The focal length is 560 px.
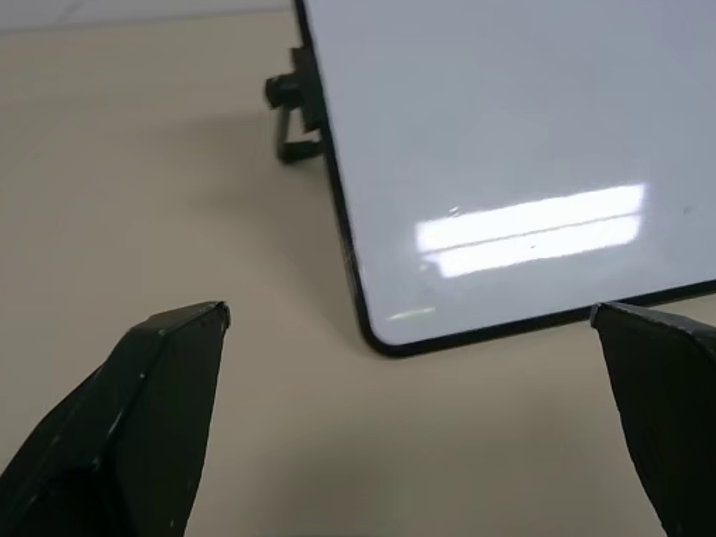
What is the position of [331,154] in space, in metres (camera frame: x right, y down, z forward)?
(-0.009, -0.040, 0.198)

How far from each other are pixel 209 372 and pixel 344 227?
0.113 m

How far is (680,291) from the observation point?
20.4cm

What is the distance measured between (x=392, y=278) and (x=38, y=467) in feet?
0.485

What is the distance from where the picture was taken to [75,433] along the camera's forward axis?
2.42 inches

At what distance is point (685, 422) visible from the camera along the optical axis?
74mm

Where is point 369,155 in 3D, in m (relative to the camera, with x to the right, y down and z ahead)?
(0.004, -0.040, 0.199)

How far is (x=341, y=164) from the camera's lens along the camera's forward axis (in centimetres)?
19.9

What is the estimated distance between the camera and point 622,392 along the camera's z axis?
9.3cm

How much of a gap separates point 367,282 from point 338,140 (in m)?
0.051

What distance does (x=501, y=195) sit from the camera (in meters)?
0.203

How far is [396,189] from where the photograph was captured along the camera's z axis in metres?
0.201

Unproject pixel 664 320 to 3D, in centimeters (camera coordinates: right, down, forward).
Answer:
(4.7, 0.8, 8.4)

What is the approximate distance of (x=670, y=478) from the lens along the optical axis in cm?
7.8

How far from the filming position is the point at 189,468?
8.1 cm
